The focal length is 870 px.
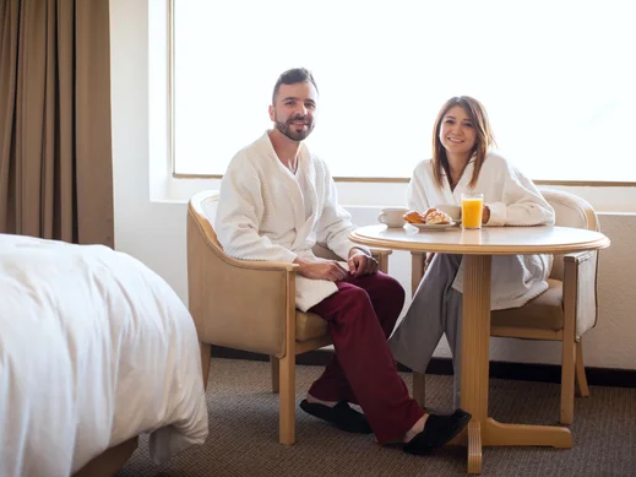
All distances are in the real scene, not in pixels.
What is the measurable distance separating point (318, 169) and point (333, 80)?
996 mm

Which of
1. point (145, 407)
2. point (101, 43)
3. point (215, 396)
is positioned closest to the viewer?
point (145, 407)

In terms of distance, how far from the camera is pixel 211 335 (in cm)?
308

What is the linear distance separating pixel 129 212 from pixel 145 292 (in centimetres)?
195

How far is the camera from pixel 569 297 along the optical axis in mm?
3074

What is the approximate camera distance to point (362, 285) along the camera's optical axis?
315 cm

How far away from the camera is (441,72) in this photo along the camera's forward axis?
4038 mm

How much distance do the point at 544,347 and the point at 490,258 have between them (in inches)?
48.0

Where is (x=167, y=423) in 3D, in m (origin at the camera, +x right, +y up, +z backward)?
(-0.40, -0.49, -2.30)

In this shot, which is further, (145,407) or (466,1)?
(466,1)

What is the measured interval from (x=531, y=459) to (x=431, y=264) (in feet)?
2.66

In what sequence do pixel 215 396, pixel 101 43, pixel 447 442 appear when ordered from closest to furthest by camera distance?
1. pixel 447 442
2. pixel 215 396
3. pixel 101 43

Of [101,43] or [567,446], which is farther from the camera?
[101,43]

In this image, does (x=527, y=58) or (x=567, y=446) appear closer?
(x=567, y=446)

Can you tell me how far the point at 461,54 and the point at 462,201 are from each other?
1331 millimetres

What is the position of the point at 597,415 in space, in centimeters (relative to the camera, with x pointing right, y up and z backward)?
(105, -67, -329)

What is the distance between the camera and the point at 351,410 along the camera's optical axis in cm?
309

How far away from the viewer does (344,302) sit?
289 centimetres

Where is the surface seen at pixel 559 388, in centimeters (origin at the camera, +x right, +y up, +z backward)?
(103, -64, -373)

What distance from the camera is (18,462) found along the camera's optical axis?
1.71m

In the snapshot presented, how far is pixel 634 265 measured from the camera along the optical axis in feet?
12.1

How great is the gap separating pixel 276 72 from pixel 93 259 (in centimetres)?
218

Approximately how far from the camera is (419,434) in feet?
9.05
